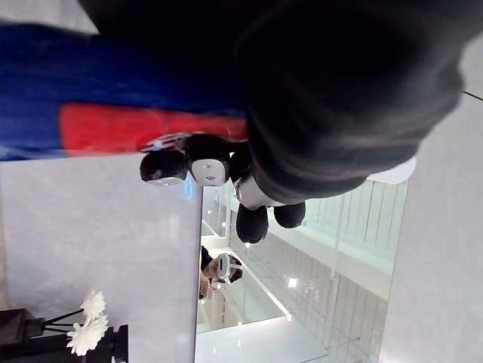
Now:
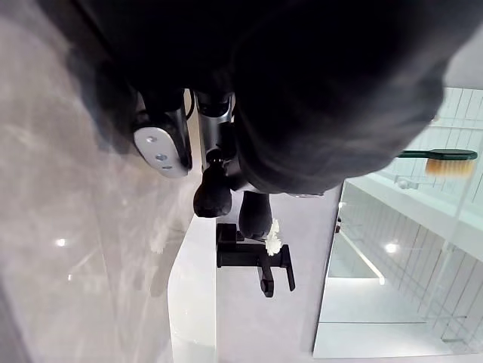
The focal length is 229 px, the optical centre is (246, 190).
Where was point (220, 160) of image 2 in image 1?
moved
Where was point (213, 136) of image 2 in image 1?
moved
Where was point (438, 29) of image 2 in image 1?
on the gripper
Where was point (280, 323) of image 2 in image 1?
out of view
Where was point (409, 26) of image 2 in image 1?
on the gripper
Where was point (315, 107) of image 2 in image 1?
on the gripper
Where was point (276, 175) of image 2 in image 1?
on the gripper
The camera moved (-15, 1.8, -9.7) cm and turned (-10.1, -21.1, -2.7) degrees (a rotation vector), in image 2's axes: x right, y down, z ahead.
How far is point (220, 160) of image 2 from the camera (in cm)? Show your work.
Match in image 1: it moved, so can't triangulate
Depth: about 10.9 cm
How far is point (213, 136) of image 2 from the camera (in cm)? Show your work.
Match in image 1: it moved, so can't triangulate
Depth: about 10.5 cm
